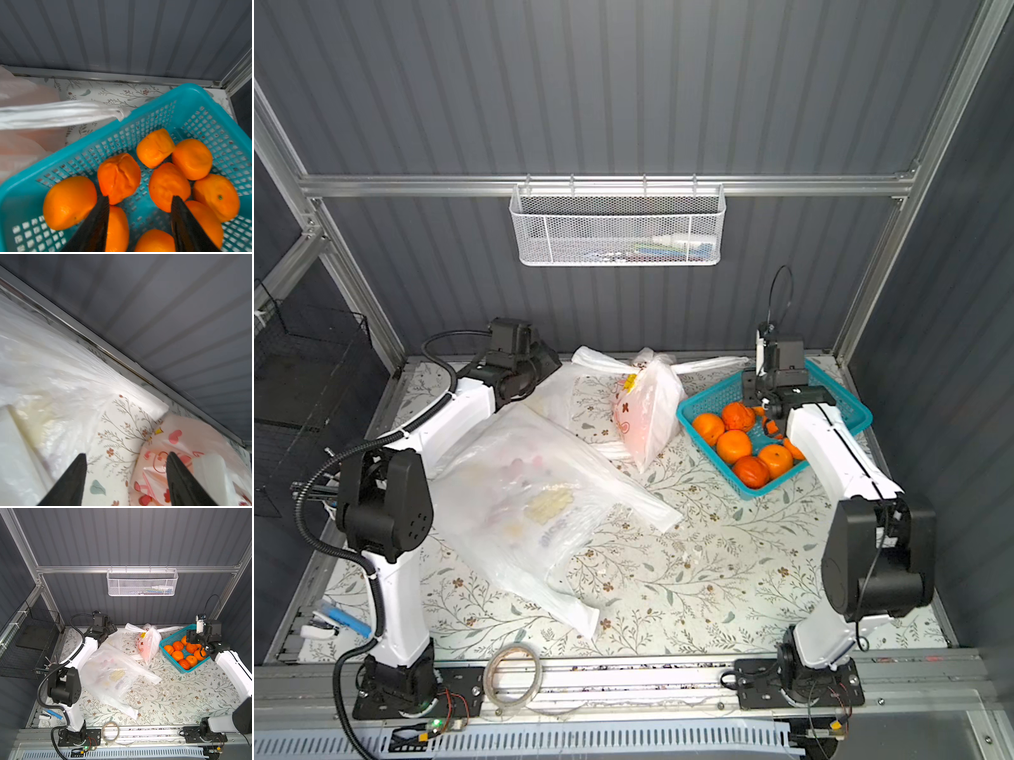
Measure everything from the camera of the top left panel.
Am I to the right of the teal basket at (235, 148), meaning I should slide left? (yes/no)
No.

How far should the end effector advance along its axis to be level with the teal basket at (235, 148) (m)? Just the number.
0.139

